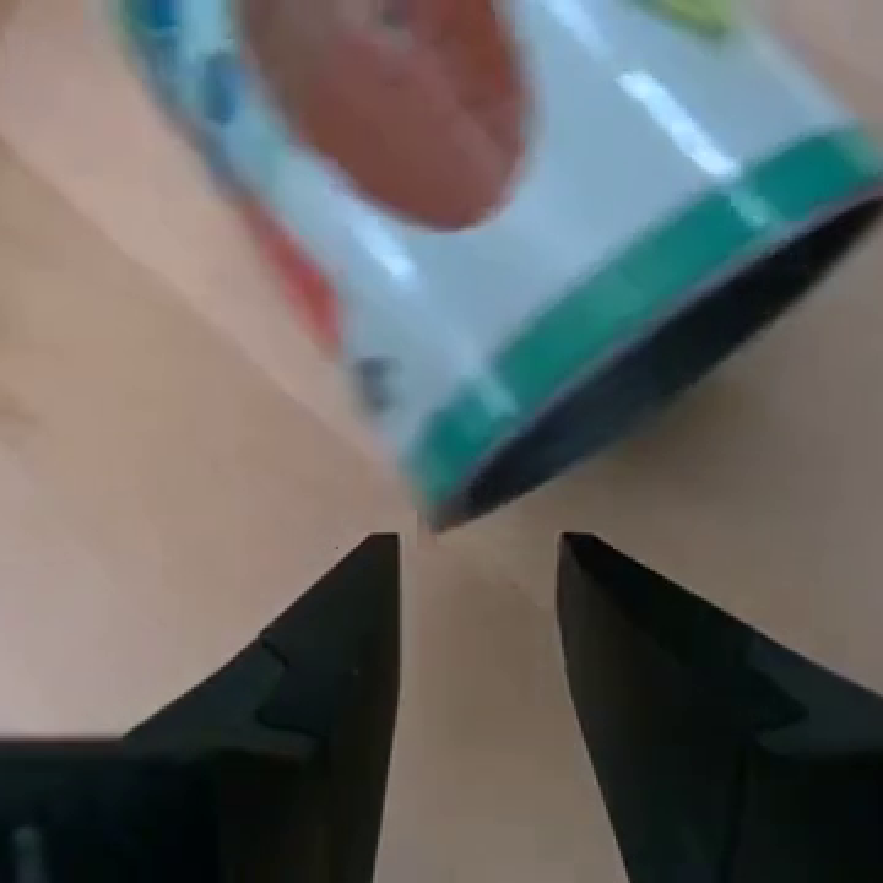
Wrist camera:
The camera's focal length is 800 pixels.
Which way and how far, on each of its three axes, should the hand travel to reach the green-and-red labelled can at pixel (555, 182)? 0.1 centimeters right, 5.3 centimeters up and 2.4 centimeters back
